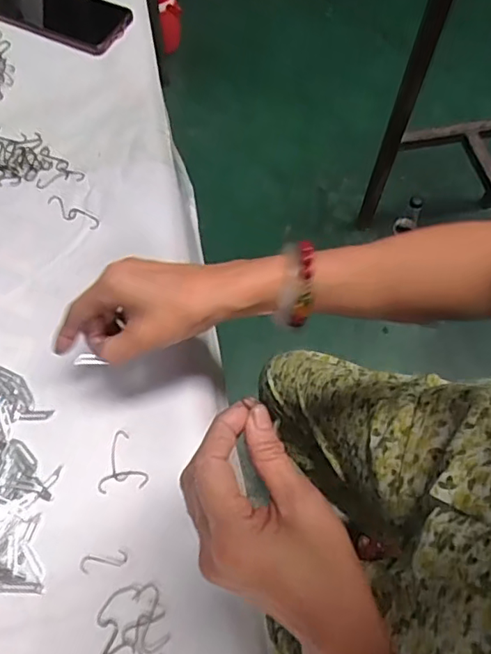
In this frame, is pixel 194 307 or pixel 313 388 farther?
pixel 313 388

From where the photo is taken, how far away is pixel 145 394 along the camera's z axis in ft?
1.482

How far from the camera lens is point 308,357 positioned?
2.459 ft

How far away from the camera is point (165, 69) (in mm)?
1830

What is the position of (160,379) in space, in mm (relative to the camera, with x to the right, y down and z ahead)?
(-70, 43, 455)

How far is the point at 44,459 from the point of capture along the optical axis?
1.418ft

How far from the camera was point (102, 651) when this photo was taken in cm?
38.2

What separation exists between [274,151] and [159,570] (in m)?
1.318

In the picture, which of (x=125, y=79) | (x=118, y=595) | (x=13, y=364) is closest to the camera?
(x=118, y=595)

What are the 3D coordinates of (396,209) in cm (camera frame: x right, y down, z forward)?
(51.9, -40.5, 180.5)

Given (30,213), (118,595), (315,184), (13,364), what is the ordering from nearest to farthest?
(118,595) → (13,364) → (30,213) → (315,184)

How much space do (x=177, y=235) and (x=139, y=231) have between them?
37 millimetres

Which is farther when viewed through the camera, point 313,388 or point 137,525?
point 313,388

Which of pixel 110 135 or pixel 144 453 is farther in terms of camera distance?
pixel 110 135

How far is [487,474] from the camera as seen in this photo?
0.409 m

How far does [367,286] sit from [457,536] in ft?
0.654

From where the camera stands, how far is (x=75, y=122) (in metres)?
0.573

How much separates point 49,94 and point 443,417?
53.7cm

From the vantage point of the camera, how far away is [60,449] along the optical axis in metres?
0.436

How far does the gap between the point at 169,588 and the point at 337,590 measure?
0.172 meters

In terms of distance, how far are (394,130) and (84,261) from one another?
99.0cm

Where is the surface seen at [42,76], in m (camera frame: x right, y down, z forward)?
(-0.227, -0.281, 0.599)

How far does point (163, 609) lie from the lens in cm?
38.9
